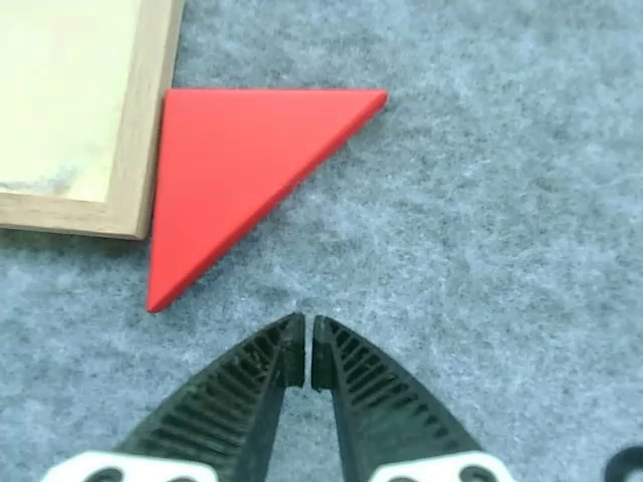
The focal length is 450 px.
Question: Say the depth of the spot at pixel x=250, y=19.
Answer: 15.2 cm

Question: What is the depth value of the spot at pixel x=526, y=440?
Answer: 13.3 cm

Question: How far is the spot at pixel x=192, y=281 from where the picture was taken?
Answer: 13.2 cm

